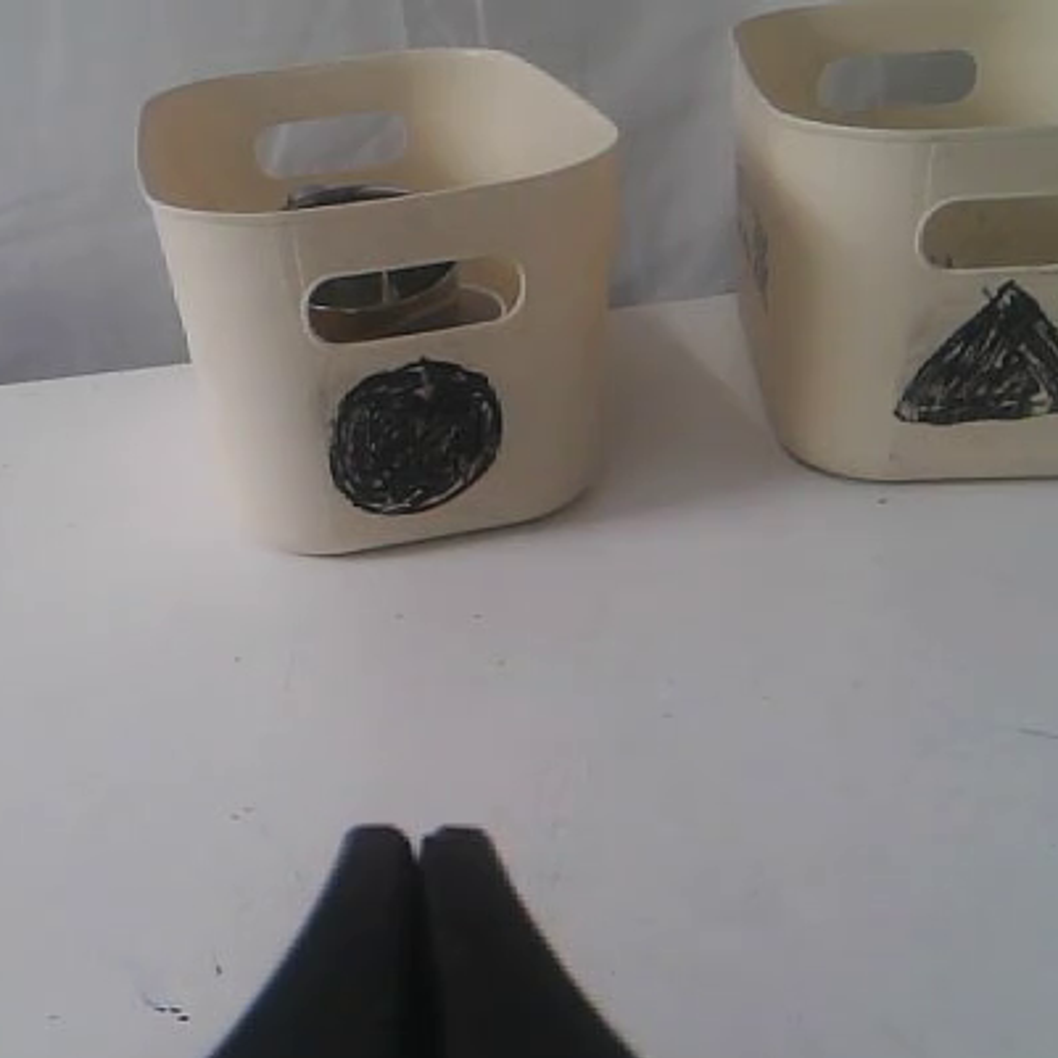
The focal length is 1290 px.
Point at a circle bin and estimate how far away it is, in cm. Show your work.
Pixel: (370, 434)
Edge pixels: (186, 329), (607, 269)
Span in the image = √((607 − 186)² + (329 − 269)²) = 425 px
Actual span ≈ 15.6 cm
Distance from the camera = focal length × actual span ÷ span in the image = 1290 × 15.6 ÷ 425 = 47.4 cm
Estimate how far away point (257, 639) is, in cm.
48.3
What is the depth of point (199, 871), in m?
0.379
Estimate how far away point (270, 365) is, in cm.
46.8
